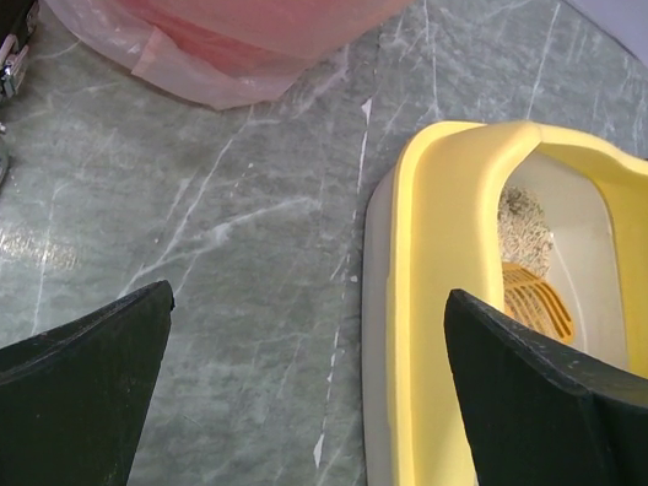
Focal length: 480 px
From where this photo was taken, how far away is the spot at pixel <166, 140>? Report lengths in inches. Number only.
13.9

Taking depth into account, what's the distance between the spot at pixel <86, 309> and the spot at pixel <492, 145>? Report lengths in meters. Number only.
0.283

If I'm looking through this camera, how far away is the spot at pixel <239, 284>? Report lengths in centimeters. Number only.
36.2

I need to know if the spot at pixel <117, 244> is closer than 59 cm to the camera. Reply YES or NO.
YES

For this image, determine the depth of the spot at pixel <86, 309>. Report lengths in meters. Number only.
0.309

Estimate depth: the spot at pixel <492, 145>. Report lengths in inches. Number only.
12.2

